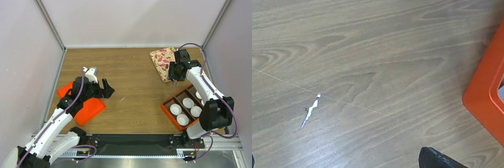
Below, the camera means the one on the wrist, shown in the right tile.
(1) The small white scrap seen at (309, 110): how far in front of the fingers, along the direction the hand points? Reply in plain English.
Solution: The axial distance from the jaws to the small white scrap seen at (309, 110) is 0.15 metres.
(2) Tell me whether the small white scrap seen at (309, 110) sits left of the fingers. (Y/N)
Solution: Y
